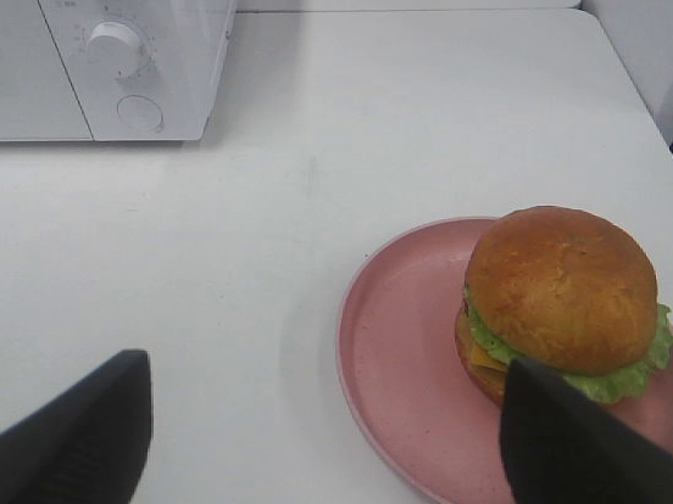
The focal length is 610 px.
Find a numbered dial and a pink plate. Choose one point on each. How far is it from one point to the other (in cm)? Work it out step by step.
Numbered dial: pixel (117, 48), depth ≈ 43.0 cm
Pink plate: pixel (423, 415), depth ≈ 36.2 cm
Gap across the image ≈ 31.4 cm
Depth gap = 43.0 - 36.2 = 6.8 cm
Straight-line distance = √(gap across the image² + depth gap²) = √(31.4² + 6.8²) = 32.1 cm
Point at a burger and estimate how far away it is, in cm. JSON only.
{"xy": [561, 290], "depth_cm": 31.0}
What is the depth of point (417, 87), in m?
0.584
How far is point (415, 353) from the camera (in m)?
0.390
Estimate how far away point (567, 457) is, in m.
0.097
